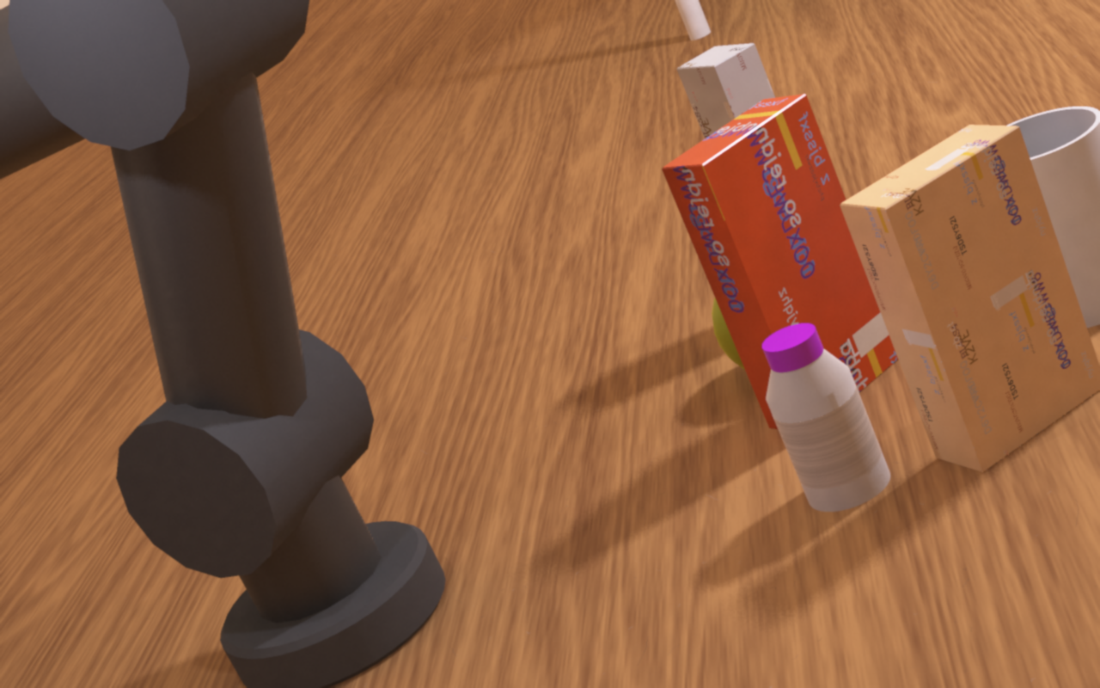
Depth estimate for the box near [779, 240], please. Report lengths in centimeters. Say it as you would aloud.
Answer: Ninety-eight centimetres.
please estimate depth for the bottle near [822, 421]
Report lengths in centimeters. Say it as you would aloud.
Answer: Eighty-eight centimetres.
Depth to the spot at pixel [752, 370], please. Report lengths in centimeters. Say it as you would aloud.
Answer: One hundred one centimetres.
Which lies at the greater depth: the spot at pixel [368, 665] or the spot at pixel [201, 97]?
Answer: The spot at pixel [368, 665].
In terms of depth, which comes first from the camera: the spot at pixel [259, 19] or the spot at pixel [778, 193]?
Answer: The spot at pixel [259, 19].
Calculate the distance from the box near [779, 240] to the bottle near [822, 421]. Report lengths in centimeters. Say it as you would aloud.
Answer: Fourteen centimetres.
